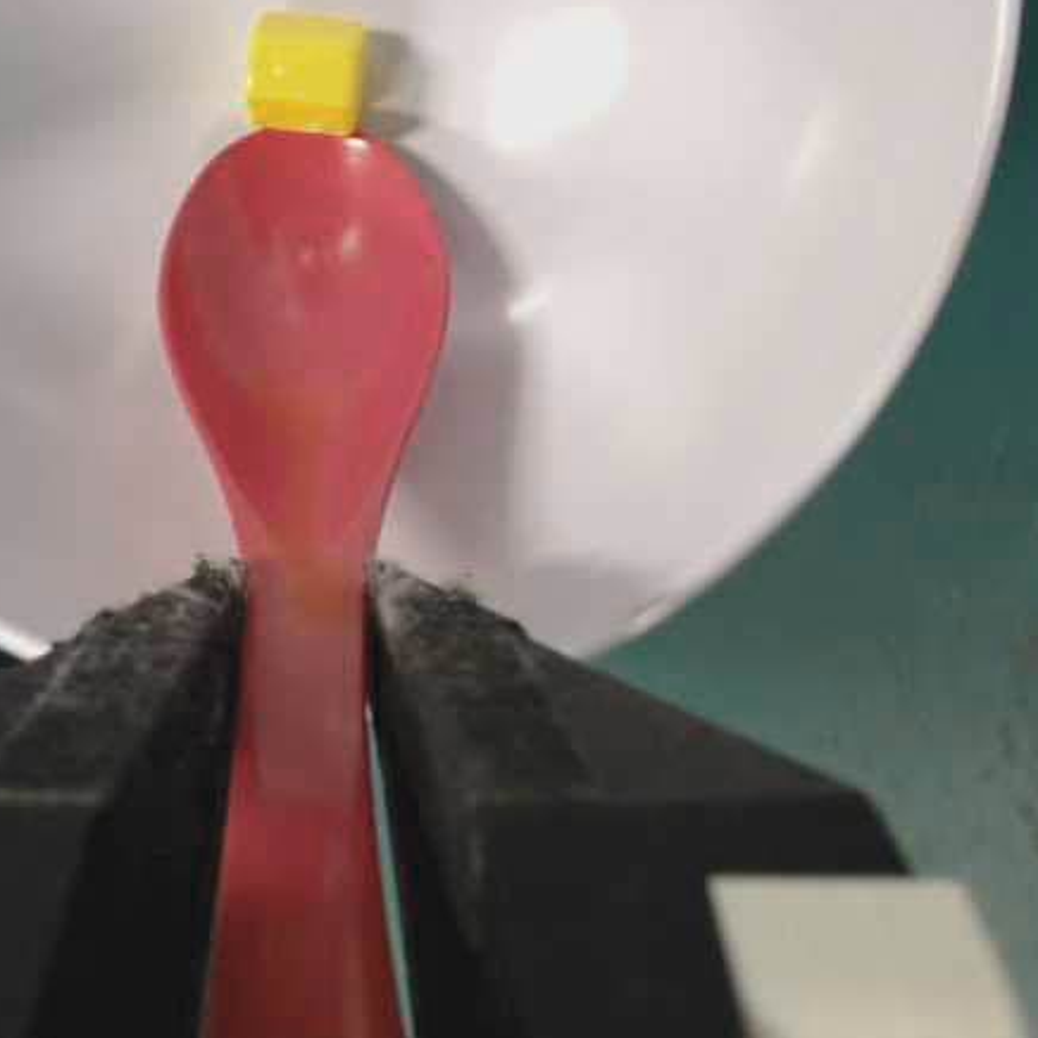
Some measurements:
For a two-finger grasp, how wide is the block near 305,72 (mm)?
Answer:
~16 millimeters
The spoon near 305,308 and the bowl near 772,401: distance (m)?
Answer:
~0.056 meters
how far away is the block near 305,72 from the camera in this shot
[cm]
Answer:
~20.5 centimeters
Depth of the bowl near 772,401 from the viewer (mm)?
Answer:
~178 millimeters
